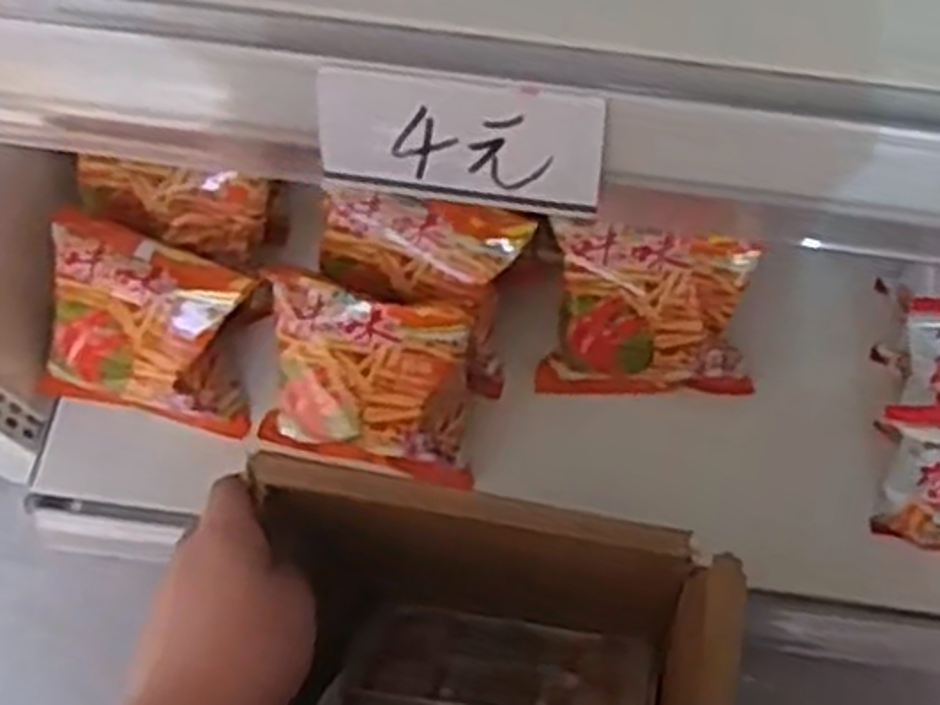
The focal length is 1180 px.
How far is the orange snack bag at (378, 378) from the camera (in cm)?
73.5
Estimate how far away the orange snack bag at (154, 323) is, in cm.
75.1
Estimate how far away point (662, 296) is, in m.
0.731
